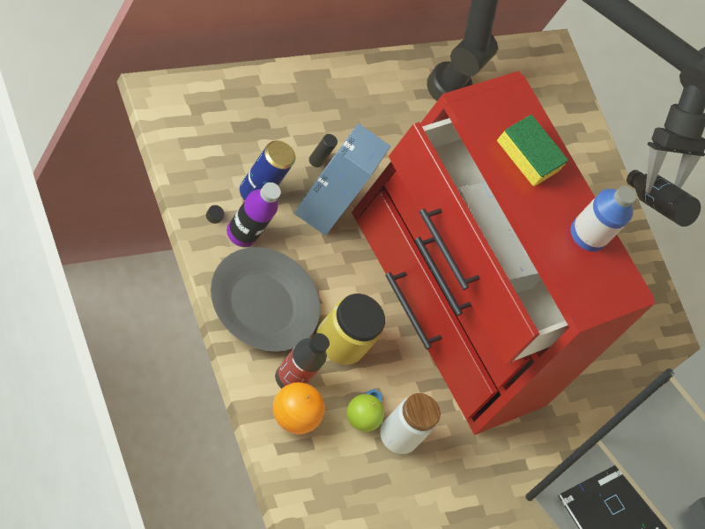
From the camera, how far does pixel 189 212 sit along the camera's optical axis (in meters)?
3.905

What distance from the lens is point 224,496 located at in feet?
15.244

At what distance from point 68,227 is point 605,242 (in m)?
1.327

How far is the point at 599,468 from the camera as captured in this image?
12.990ft

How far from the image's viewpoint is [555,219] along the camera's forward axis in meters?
3.682

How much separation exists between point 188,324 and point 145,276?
0.430ft

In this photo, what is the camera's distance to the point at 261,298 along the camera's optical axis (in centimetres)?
387.5

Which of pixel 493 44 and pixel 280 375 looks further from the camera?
pixel 493 44

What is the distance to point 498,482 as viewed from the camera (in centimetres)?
388.6

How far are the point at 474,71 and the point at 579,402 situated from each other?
597 millimetres

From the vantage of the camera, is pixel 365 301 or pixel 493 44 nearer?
pixel 365 301

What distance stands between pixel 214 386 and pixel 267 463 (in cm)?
102.3

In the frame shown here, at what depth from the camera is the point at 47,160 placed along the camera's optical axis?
430.7 cm

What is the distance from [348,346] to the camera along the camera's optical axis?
382.1cm

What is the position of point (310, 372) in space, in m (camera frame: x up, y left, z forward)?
(-0.170, 0.066, 3.755)

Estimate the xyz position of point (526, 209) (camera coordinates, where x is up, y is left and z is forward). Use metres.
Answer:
(0.085, -0.268, 3.670)
